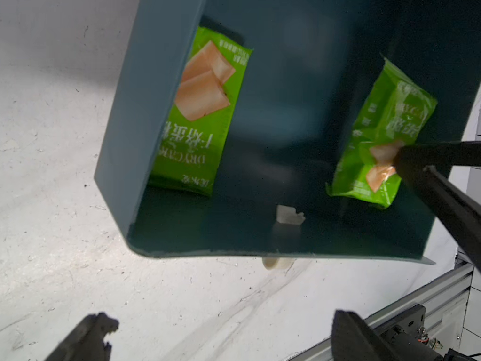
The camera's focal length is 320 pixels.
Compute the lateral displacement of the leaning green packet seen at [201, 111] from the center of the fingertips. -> 0.3 cm to the left.
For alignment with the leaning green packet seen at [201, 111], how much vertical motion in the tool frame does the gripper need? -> 3.6 cm up.
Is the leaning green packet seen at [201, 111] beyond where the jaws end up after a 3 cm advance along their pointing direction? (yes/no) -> Yes.
